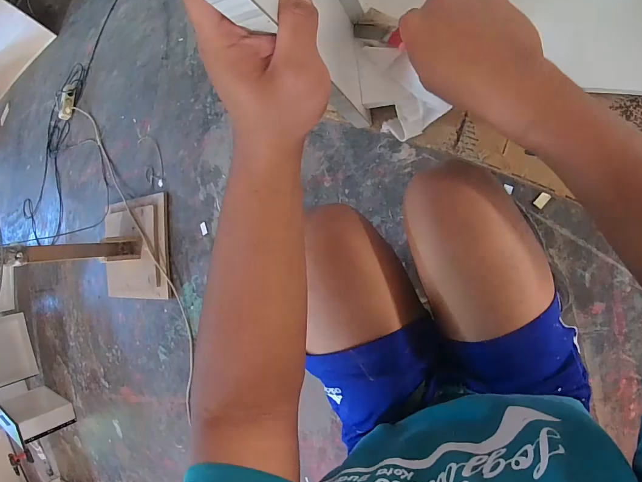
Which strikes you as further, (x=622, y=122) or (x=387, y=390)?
(x=387, y=390)

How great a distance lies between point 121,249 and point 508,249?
3.503 feet

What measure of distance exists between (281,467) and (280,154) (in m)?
0.253

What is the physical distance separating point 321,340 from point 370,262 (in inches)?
4.67

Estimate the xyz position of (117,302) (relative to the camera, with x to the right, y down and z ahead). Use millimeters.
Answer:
(-727, 197, 1175)

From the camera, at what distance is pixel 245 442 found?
281 mm

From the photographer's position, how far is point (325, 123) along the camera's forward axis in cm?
85.7

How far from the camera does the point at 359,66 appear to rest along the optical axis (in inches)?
14.47

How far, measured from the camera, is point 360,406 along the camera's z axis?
0.476 meters

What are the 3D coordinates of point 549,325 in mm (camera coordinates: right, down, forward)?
(292, 104, 408)

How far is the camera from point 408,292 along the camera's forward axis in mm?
493

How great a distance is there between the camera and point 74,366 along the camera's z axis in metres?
1.387

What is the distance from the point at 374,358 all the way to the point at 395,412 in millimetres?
84

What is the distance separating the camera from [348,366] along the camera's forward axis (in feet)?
1.541

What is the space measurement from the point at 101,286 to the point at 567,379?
142.0 centimetres

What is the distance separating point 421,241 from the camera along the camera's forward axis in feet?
1.398

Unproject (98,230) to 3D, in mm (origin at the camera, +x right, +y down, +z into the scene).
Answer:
(-853, -58, 1246)

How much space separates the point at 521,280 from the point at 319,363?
0.921 ft

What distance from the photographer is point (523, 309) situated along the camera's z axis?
38.6 centimetres
